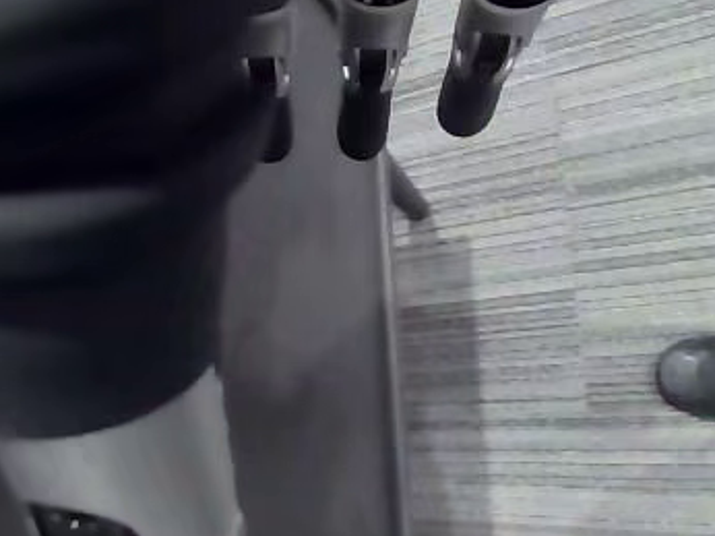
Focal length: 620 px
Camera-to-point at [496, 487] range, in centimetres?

About 57.1 centimetres.

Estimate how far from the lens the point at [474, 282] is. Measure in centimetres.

About 61.3 centimetres.

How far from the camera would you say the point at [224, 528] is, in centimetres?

About 7.3 centimetres.

